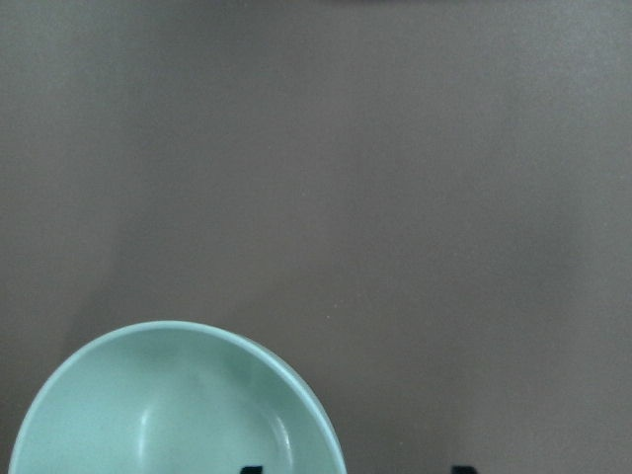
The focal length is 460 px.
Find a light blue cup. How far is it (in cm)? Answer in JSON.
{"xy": [161, 397], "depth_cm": 22.0}
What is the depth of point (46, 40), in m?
0.257
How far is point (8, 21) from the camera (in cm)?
26.3
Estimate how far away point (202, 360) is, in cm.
21.6
